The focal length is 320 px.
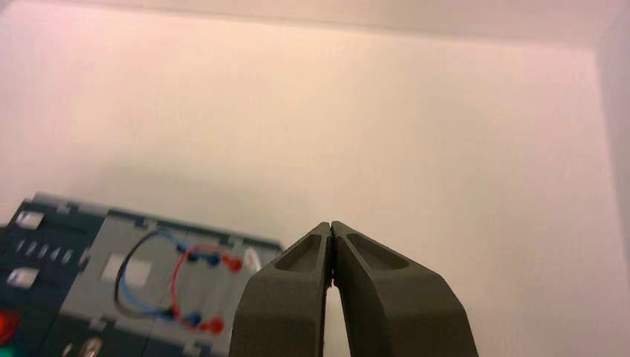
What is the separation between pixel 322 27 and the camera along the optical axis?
0.54 metres

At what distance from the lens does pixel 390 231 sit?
39.1 cm

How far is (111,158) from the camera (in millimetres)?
474

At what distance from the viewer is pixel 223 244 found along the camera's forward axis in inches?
12.45

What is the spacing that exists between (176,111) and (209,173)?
0.13m

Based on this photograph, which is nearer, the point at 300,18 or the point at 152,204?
the point at 152,204

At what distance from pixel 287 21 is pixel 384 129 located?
265mm

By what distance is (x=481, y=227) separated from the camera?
0.38 metres

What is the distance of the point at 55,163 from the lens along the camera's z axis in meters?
0.48

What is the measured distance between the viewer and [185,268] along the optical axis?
1.015ft

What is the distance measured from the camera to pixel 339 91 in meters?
0.49

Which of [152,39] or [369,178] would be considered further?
[152,39]

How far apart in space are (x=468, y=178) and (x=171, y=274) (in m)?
0.37

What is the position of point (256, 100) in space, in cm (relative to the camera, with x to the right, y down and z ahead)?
(-8.8, -12.3, 49.4)

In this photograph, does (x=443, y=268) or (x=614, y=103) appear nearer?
(x=443, y=268)

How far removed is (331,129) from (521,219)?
269 millimetres

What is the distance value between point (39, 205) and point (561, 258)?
0.60 m

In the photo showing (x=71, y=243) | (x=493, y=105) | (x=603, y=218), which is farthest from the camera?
(x=493, y=105)

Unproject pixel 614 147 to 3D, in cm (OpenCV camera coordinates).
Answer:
(38.9, -4.1, 40.4)

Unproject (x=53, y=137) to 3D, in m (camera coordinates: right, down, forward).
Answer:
(-0.414, -0.068, 0.501)

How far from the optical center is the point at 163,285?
0.30 meters

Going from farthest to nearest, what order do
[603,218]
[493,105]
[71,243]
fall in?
[493,105] > [603,218] > [71,243]

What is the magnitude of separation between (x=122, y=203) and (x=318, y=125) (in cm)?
29.8
